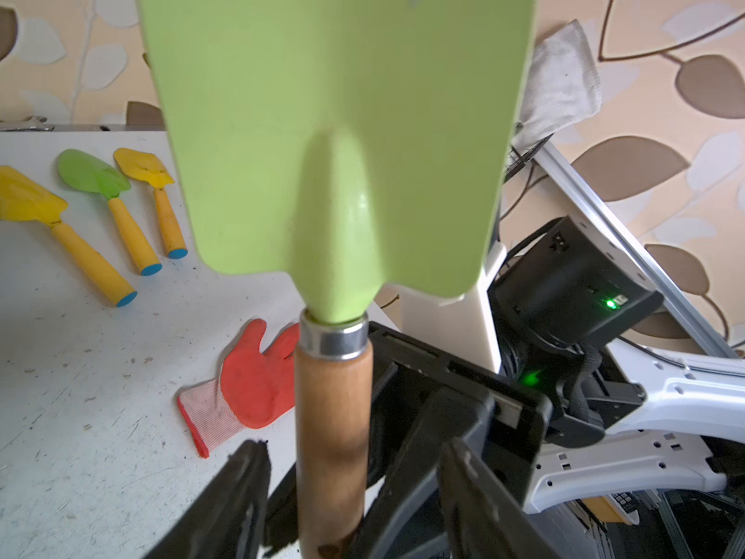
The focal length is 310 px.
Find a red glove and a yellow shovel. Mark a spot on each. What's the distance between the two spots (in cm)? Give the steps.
Red glove: at (255, 375), depth ≈ 40.4 cm
Yellow shovel: at (140, 166), depth ≈ 46.9 cm
Difference in the image plane ≈ 33.8 cm
Depth difference = 46.9 − 40.4 = 6.5 cm
Straight-line distance = √(difference in the image plane² + depth difference²) = √(33.8² + 6.5²) = 34.4 cm
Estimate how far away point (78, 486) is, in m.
0.26
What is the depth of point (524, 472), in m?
0.13
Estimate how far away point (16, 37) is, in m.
0.37
